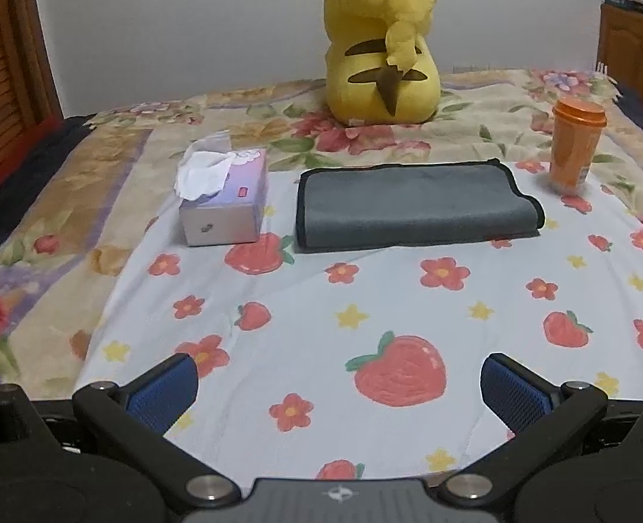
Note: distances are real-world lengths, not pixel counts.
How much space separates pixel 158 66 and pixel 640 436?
6.462 feet

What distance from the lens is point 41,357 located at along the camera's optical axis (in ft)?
1.292

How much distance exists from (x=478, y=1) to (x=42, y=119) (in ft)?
5.513

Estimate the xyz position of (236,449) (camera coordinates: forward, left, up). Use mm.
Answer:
(305, 65, -140)

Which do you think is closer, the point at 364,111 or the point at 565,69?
the point at 364,111

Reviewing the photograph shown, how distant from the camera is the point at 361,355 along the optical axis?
37.2 centimetres

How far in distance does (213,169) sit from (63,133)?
0.570m

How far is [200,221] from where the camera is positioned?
0.500 meters

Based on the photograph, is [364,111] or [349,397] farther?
[364,111]

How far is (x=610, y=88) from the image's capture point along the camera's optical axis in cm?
95.7

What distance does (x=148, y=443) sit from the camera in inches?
2.86

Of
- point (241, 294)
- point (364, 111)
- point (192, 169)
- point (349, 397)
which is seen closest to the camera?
point (349, 397)

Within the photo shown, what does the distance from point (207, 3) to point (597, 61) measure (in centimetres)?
180.8

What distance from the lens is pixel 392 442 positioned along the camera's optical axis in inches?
11.90

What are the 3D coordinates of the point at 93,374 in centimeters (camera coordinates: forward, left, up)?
(35.8, 21.1, -10.4)

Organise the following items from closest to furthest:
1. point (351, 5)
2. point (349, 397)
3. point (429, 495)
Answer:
point (429, 495) < point (349, 397) < point (351, 5)

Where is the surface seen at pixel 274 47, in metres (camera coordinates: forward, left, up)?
(1.656, 0.200, 0.876)

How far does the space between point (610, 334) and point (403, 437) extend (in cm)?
23.3

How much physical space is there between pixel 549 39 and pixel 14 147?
2.065m

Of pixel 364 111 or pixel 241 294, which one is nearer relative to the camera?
pixel 241 294

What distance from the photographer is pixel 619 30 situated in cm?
142.5

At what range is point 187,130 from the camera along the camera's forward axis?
0.888m

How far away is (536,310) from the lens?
396 millimetres
